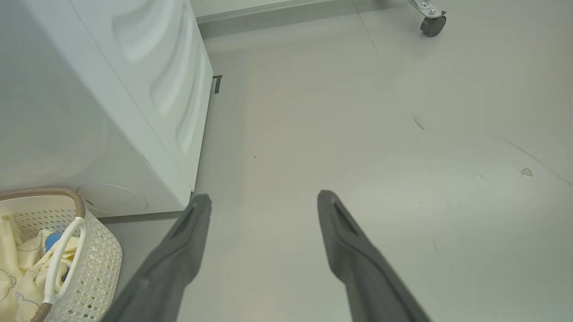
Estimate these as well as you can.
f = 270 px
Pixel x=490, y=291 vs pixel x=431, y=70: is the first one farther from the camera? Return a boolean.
False
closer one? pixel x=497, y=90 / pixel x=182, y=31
pixel x=182, y=31
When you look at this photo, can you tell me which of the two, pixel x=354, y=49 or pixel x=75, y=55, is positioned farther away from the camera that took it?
pixel x=354, y=49
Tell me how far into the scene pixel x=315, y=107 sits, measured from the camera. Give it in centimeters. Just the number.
63.8
